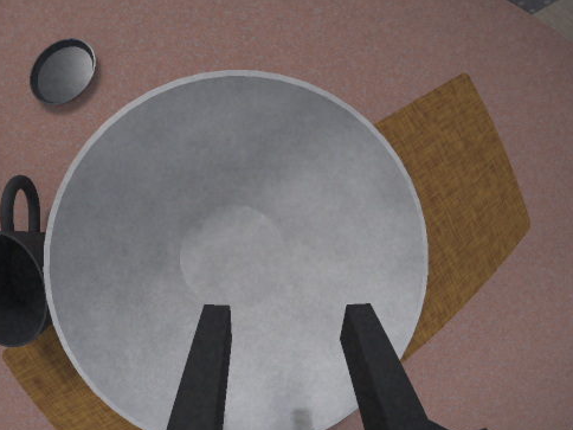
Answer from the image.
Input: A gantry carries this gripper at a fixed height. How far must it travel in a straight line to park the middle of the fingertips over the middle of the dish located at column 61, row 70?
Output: About 9 inches.
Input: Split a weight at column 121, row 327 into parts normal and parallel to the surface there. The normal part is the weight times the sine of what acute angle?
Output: About 35°.
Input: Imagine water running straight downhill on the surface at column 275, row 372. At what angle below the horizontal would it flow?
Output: About 53°.
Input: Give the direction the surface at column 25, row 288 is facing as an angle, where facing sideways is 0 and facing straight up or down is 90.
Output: About 90°.
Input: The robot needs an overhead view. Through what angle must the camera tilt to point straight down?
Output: About 15°.
